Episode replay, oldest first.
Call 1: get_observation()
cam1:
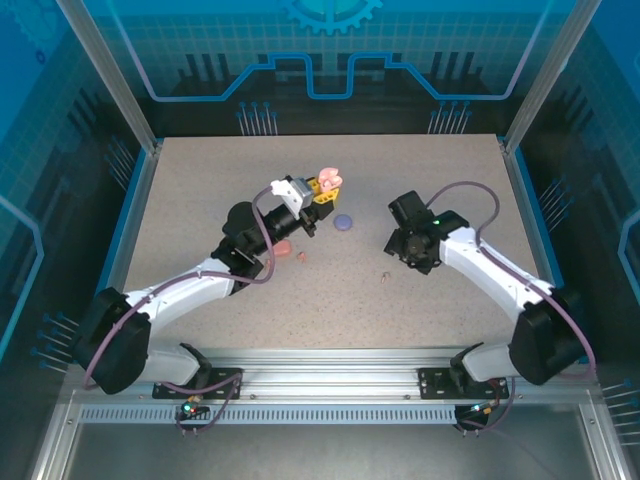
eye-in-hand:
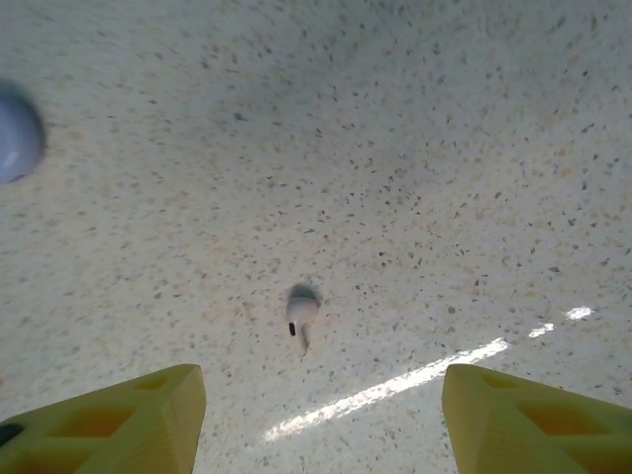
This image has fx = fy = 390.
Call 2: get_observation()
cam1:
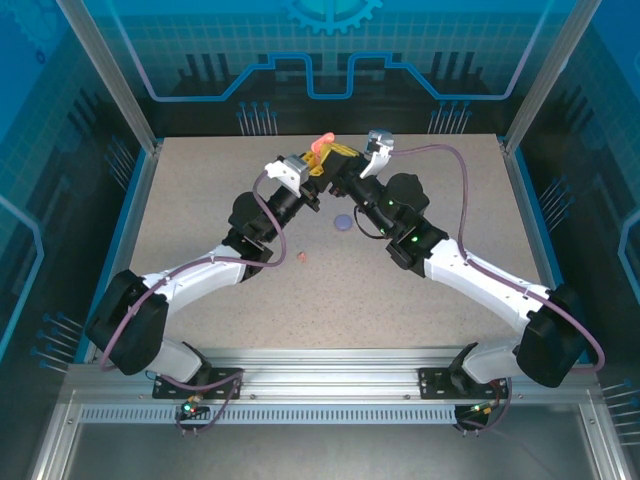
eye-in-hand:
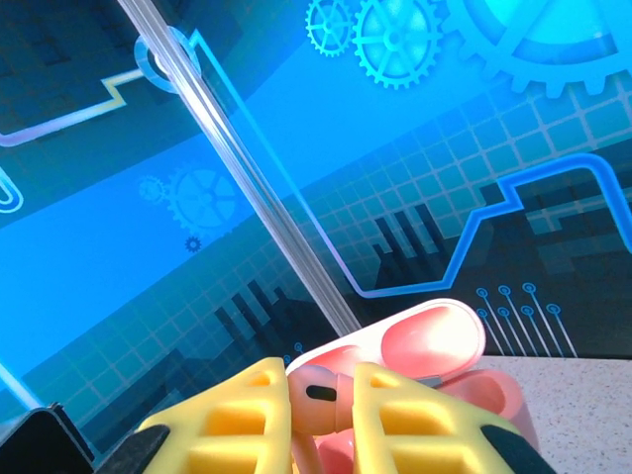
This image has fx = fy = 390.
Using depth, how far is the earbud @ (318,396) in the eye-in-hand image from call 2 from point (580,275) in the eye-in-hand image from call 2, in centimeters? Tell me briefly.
About 53.7 centimeters.
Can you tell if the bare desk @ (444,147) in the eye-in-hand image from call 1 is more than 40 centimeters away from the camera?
Nope
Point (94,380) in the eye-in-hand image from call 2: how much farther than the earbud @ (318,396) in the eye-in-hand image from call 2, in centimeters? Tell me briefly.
Around 50.2 centimeters, I think.
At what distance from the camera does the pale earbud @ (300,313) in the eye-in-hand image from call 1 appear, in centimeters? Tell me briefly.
Roughly 19.7 centimeters from the viewpoint.
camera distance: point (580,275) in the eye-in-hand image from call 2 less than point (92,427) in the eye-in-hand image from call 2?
Yep
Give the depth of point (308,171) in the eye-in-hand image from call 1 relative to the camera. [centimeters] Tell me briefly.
It's about 19.4 centimeters away.
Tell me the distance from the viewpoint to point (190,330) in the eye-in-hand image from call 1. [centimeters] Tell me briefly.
Its depth is about 22.0 centimeters.
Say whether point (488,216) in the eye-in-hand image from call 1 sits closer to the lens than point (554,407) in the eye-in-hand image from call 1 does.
Nope
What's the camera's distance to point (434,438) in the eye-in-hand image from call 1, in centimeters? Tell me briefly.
Its depth is about 20.1 centimeters.
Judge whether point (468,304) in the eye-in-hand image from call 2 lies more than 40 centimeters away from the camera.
Yep
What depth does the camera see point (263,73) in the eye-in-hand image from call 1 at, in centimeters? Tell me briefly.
Depth: 19.1 centimeters.
